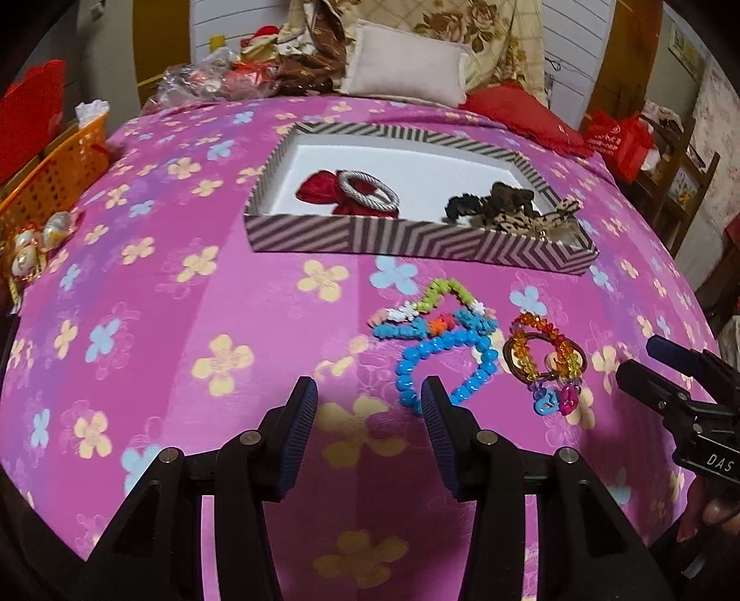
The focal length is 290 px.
* **d(the striped tray near 416,241, the pink flowered bedspread near 194,324):** 16.7 centimetres
* **the striped tray near 416,241 depth (from camera):** 20.2 centimetres
* **closer: the pink flowered bedspread near 194,324 or pixel 412,233:** the pink flowered bedspread near 194,324
